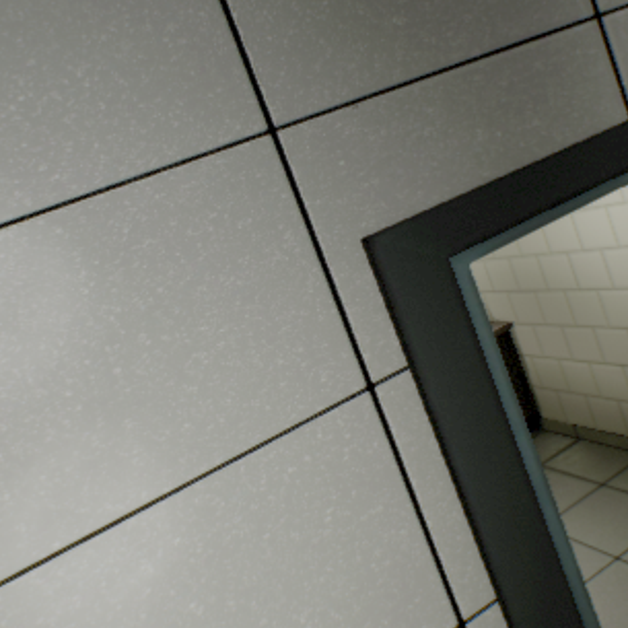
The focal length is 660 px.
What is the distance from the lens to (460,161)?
1292mm

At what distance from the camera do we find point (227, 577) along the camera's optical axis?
110 centimetres

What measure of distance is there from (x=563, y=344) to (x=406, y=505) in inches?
143

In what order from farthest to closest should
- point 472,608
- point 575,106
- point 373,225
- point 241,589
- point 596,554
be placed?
point 596,554
point 575,106
point 472,608
point 373,225
point 241,589

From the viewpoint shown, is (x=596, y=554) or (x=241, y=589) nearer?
(x=241, y=589)

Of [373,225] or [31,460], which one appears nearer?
[31,460]

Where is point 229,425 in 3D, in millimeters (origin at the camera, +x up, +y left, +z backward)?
(-182, 145, -1099)

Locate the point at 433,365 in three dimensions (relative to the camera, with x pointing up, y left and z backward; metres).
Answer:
(-0.09, -0.21, -1.24)

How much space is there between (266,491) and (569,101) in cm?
100

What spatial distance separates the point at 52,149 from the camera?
3.17 ft

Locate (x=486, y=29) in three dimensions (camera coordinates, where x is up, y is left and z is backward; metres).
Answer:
(0.57, -0.34, -1.32)

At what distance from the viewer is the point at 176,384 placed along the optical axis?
1.06 metres

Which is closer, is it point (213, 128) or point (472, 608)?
point (213, 128)

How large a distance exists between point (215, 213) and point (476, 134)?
1.85ft

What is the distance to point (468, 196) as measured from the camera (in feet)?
4.18

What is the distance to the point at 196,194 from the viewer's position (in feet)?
3.50

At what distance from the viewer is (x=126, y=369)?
1.02 metres

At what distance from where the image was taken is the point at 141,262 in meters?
1.03

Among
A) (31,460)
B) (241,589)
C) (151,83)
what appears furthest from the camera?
(241,589)

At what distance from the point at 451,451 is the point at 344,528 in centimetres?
24

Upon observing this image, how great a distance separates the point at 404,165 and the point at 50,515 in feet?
2.79

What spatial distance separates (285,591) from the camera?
1148 millimetres

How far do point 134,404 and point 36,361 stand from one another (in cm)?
17
